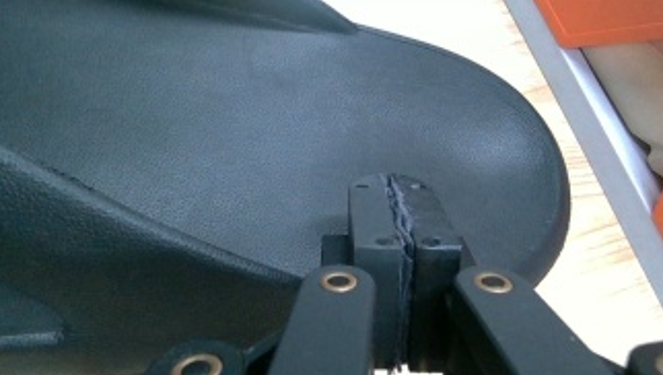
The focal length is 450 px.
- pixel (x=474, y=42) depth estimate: 7.2in.
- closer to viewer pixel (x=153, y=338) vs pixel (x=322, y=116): Pixel (x=153, y=338).
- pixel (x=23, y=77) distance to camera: 4.7in.
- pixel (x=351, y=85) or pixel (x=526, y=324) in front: Pixel (x=526, y=324).
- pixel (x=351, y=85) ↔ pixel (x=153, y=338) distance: 3.7in.
